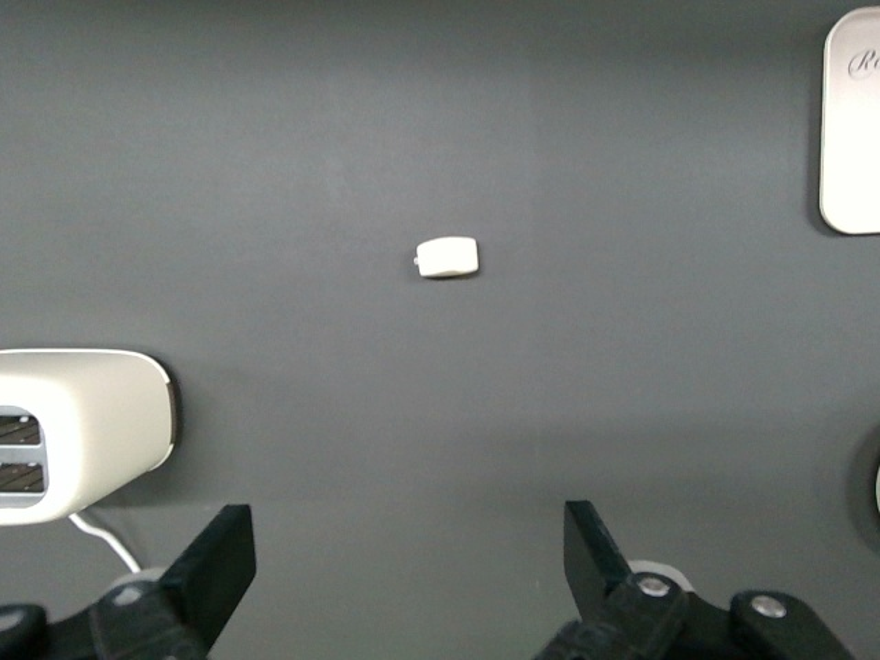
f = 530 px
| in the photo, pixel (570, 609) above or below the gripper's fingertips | below |
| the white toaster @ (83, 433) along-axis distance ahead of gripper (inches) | 11.1 |
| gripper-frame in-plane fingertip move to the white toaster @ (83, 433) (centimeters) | 29.8 left and 4.6 down |
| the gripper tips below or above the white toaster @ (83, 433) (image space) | below |
